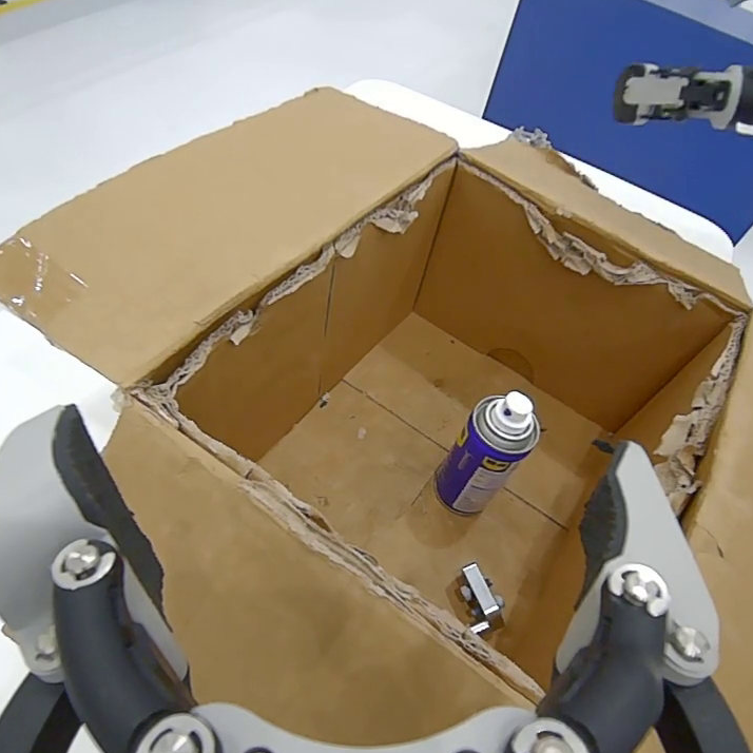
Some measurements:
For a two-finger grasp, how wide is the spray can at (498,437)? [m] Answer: 0.039 metres.
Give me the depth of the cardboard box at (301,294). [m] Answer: 0.287 metres.
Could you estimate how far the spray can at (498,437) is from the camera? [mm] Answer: 305 millimetres.
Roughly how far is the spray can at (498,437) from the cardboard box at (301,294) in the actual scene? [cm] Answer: 14.4 centimetres.
